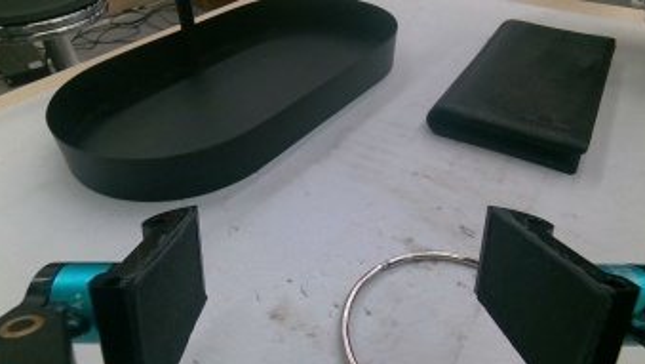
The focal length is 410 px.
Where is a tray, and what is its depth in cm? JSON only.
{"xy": [181, 113], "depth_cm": 30.3}
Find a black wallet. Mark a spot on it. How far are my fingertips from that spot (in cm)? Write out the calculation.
Where the fingertips would meet: pixel (342, 251), depth ≈ 11.2 cm
Black wallet: pixel (518, 105), depth ≈ 26.6 cm
Forward = object depth − fingertip depth = 26.6 − 11.2 = 15.4 cm
Right of the fingertips ≈ 12.9 cm
Down from the fingertips ≈ -8.5 cm
Distance = √(forward² + right² + down²) = √(15.4² + 12.9² + (-8.5)²) = 21.8 cm
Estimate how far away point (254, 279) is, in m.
0.19
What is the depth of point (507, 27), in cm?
36.8
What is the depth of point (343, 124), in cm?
28.8
